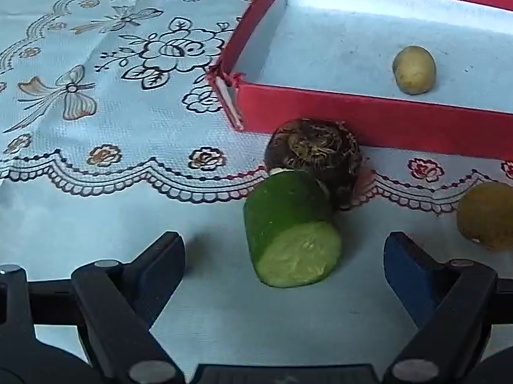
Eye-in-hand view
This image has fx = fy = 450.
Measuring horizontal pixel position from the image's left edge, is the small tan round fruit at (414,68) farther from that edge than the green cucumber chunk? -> yes
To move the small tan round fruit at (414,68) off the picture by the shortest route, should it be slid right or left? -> right
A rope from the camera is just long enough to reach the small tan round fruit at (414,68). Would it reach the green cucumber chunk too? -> yes
